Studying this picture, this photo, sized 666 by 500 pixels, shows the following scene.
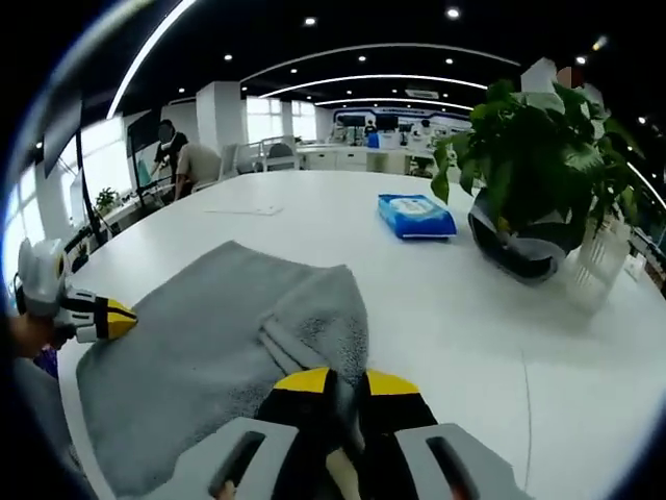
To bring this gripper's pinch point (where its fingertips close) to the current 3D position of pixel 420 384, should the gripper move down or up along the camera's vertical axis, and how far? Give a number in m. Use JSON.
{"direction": "down", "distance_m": 0.037}

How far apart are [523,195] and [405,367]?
23.0cm

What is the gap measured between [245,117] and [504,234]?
530.0 centimetres

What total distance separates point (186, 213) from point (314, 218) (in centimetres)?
48.1

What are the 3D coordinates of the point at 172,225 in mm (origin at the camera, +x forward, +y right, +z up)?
(493, -494, 116)

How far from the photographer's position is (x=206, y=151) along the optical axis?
5.041ft

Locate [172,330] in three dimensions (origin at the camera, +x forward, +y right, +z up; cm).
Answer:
(17.5, -18.1, -7.0)

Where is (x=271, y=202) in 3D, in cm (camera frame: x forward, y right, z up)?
(56.3, -19.3, 17.1)

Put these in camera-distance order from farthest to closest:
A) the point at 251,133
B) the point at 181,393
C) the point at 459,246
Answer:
the point at 251,133 > the point at 459,246 > the point at 181,393

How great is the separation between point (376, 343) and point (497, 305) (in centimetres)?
15.6

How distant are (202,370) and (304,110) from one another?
7.074 m

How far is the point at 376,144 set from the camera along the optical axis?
108.43 inches

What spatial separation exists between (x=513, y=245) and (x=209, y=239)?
1.747 feet

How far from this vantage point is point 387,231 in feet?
1.235

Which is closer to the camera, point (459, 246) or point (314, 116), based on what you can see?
point (459, 246)

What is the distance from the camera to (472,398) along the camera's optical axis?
12.4cm

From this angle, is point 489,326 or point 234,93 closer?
point 489,326

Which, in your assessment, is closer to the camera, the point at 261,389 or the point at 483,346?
the point at 261,389

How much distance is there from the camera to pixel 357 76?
3.535 metres

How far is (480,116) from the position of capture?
0.768 ft

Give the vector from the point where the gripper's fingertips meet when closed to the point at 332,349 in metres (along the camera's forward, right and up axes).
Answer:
(0.002, -0.017, 0.003)

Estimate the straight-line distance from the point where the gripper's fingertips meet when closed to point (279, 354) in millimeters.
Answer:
60

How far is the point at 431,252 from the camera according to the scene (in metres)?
0.313

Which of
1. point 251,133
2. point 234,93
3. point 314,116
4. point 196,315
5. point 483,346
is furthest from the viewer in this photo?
point 314,116

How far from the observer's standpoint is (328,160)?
2.486 meters

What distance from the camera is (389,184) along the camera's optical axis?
70.9 centimetres

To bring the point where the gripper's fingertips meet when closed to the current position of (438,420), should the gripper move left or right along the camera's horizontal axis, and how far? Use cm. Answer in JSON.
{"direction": "right", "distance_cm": 5.7}
